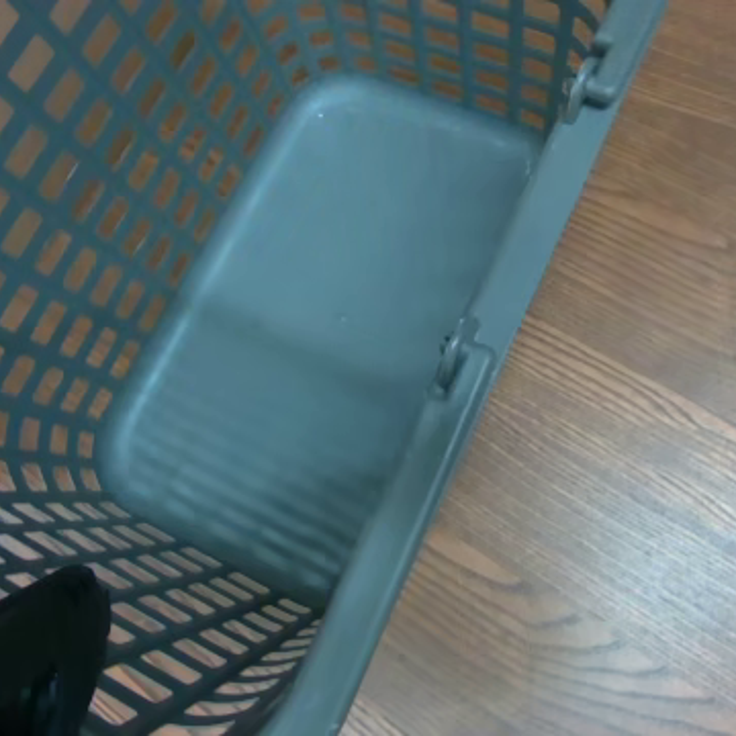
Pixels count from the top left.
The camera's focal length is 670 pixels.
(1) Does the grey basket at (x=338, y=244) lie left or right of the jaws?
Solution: The grey basket at (x=338, y=244)? left.
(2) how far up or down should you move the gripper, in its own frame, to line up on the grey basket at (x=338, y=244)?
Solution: Shift 2.3 inches down.
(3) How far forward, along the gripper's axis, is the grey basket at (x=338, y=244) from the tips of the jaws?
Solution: Something like 15.9 inches.
